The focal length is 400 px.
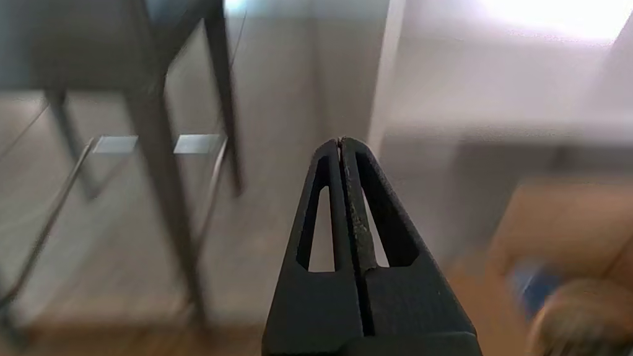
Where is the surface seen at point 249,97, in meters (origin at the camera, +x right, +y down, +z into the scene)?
(-0.254, -0.305, 1.497)

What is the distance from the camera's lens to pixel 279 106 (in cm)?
145.8

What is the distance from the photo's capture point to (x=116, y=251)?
933 millimetres

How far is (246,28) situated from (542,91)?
1704mm

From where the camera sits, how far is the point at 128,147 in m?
1.238

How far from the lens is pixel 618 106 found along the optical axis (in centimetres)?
60.0

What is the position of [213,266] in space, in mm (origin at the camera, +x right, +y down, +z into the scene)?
(-236, 202, 916)

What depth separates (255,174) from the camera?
1165 millimetres

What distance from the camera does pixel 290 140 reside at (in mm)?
1297

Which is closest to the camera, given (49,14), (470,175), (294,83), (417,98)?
(49,14)

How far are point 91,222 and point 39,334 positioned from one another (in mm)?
295

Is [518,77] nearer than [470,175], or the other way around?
[518,77]

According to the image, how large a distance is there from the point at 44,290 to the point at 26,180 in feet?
1.365

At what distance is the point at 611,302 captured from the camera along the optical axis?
2.154 ft

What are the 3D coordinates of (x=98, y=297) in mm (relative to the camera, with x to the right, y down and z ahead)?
(-463, 253, 842)

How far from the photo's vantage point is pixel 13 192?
1.062m

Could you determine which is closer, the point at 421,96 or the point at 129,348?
the point at 421,96

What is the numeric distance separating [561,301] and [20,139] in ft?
4.883

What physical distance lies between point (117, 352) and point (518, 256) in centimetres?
76.5

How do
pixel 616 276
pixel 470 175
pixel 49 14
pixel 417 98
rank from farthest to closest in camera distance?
pixel 470 175, pixel 616 276, pixel 417 98, pixel 49 14

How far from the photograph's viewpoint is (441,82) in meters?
0.626

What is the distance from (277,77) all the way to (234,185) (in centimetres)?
68.4

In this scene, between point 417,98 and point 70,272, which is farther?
point 70,272
